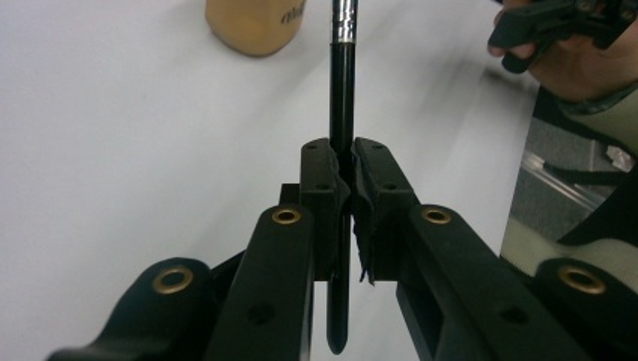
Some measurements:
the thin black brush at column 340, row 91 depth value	3.5 inches.
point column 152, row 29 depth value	10.2 inches.
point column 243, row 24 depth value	9.6 inches.
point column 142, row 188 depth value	7.6 inches.
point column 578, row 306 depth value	1.9 inches.
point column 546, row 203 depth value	44.2 inches.
